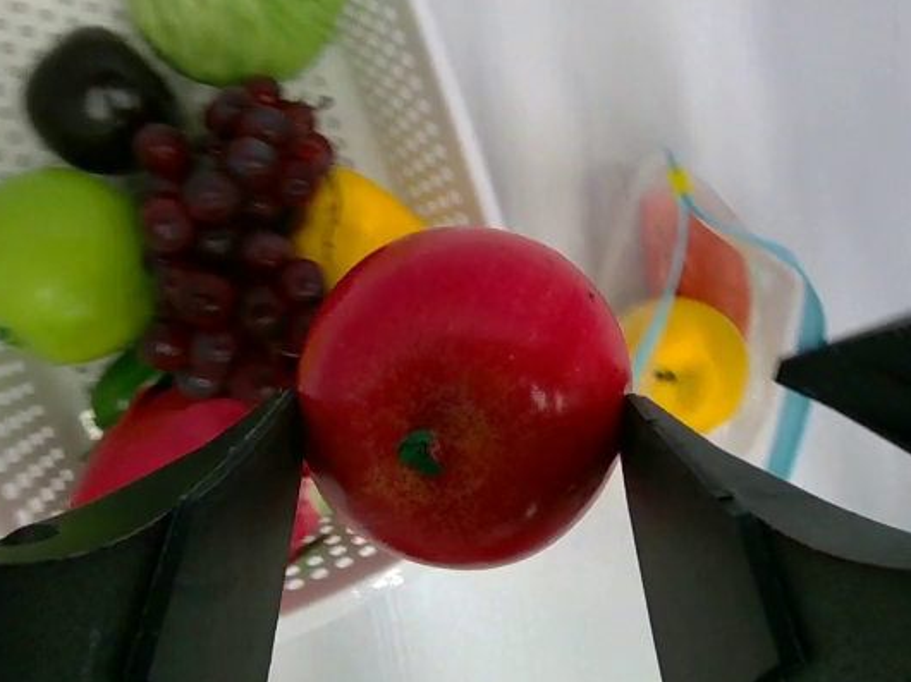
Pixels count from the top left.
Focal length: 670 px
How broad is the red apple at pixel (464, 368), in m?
Best guess: 0.063 metres.
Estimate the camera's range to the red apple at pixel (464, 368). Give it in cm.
Roughly 11.9 centimetres.
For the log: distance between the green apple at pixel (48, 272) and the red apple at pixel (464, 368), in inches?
Just about 8.5 inches.
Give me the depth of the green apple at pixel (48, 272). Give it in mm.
I'd estimate 257 millimetres.
